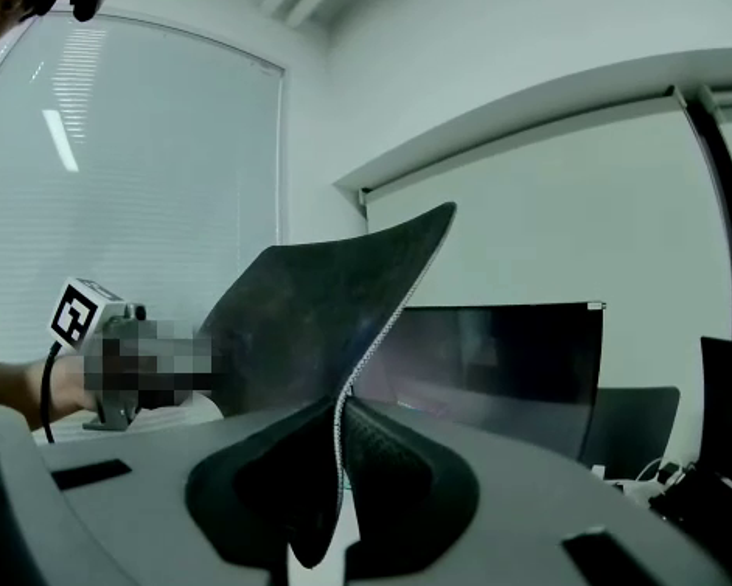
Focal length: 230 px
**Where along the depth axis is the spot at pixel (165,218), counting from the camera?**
54cm

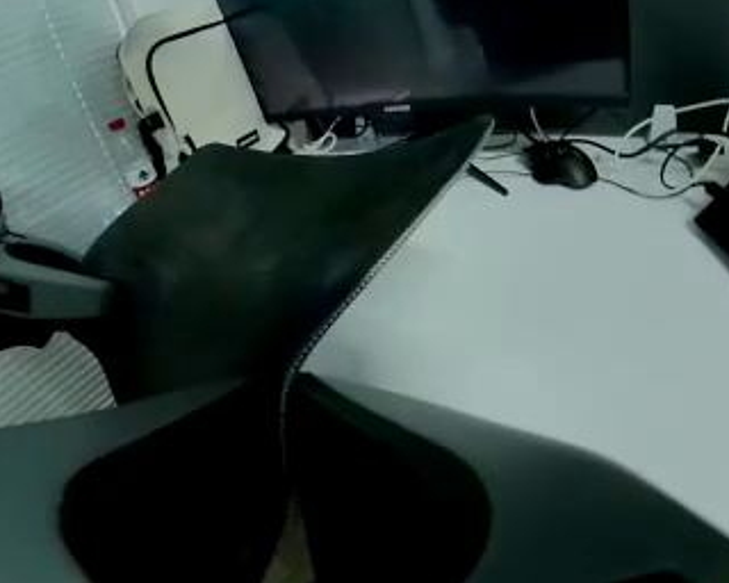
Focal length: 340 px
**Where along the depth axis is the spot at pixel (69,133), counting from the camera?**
48cm

